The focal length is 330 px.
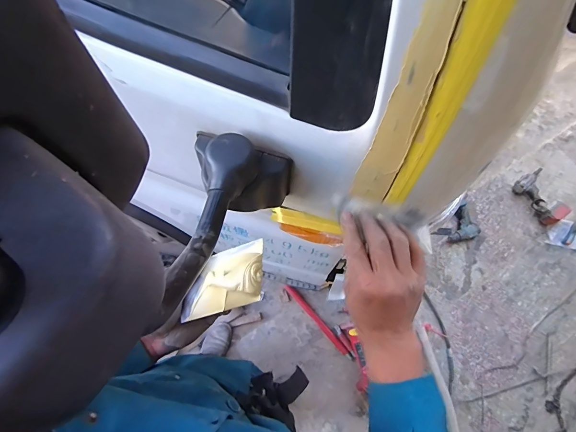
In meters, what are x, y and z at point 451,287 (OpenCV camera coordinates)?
(0.769, 0.334, 1.546)

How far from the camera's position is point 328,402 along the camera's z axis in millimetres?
1436

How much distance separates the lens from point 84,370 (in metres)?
0.11

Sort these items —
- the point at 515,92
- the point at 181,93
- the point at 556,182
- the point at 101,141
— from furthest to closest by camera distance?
the point at 556,182 → the point at 181,93 → the point at 515,92 → the point at 101,141

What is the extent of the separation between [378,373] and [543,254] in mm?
1713

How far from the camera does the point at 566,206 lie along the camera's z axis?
5.521ft

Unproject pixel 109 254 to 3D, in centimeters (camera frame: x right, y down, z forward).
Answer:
(-5.6, 1.2, 10.3)

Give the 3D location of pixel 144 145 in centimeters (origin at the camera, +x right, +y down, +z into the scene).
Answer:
(-9.3, -4.5, 21.2)

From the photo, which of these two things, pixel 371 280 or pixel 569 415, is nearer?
pixel 371 280

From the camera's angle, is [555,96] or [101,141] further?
[555,96]

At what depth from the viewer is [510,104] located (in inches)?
13.95

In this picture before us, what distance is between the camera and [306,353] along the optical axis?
4.775 feet

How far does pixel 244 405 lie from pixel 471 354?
4.596 feet

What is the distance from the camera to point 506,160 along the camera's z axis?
1.82 m

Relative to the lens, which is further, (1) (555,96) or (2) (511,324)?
(1) (555,96)

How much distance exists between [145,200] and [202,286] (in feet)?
0.91

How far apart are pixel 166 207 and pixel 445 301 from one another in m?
1.38

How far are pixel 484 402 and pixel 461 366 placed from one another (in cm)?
16.2

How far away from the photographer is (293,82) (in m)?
0.33

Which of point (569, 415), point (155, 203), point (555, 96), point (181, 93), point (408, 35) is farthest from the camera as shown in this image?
point (555, 96)

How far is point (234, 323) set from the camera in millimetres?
1507

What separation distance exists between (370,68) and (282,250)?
0.63 m

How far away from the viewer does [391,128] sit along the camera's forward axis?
0.33 metres
